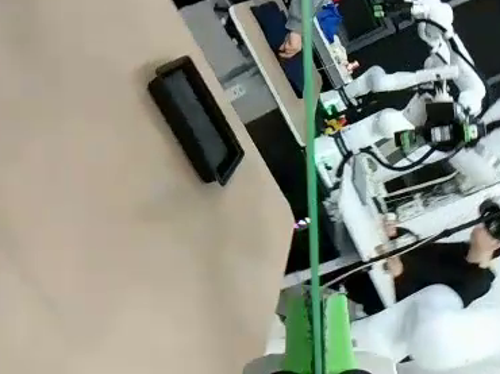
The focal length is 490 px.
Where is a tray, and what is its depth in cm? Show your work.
Position in the image: (195, 122)
Edge pixels: (164, 64), (229, 177)
Size in pixels = sqrt((229 - 164)^2 + (177 - 64)^2) = 130 px
Actual size: about 18.9 cm
Depth = focal length * actual size / size in pixels = 490 * 18.9 / 130 = 71.2 cm
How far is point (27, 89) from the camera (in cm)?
40.1
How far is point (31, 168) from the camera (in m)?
0.374
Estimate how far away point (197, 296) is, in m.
0.555
